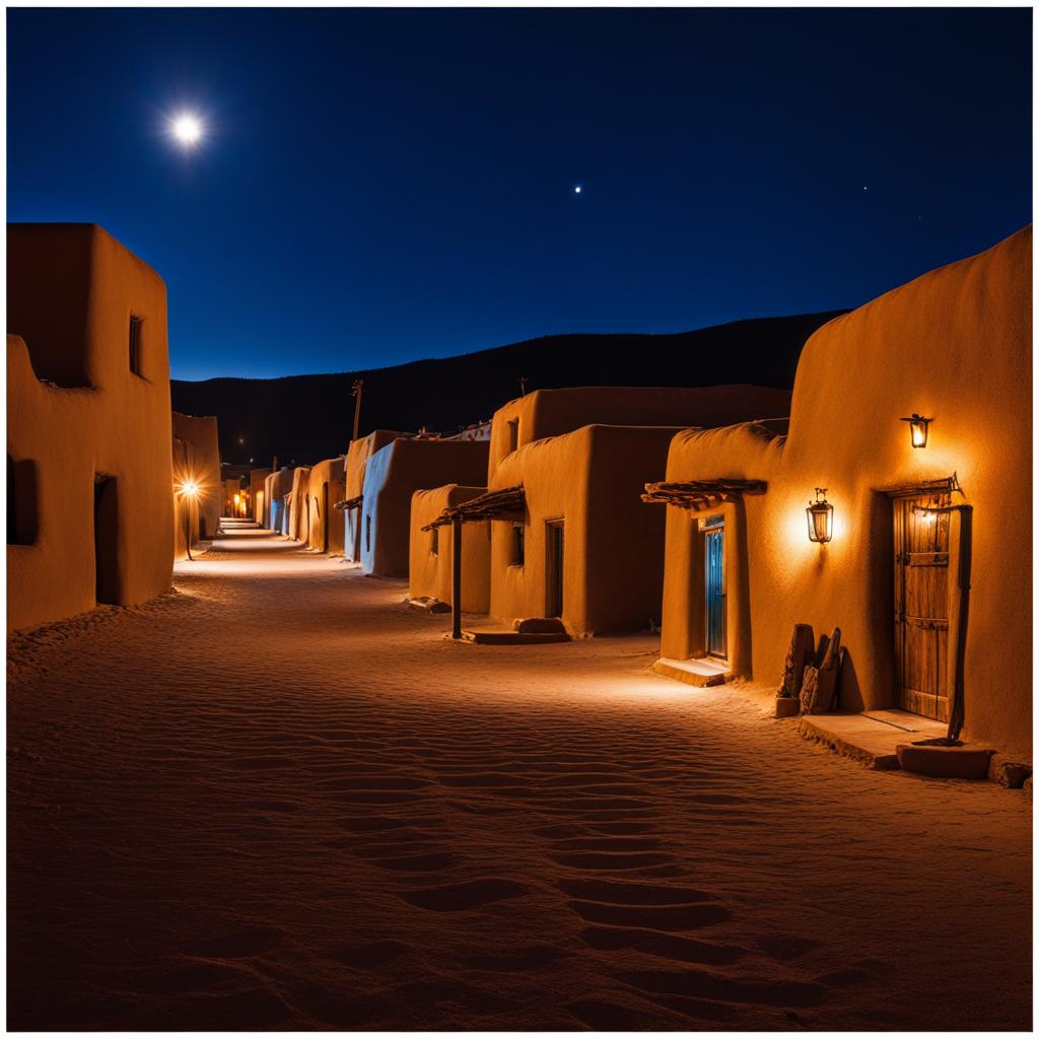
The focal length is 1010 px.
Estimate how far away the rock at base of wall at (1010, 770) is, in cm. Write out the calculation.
Edge pixels: (990, 766), (1031, 778)
Real size ≈ 27.9 cm
Size in pixels = √((1031 − 990)² + (778 − 766)²) = 43 px
Distance from the camera = focal length × real size ÷ size in pixels = 1010 × 27.9 ÷ 43 = 655.3 cm
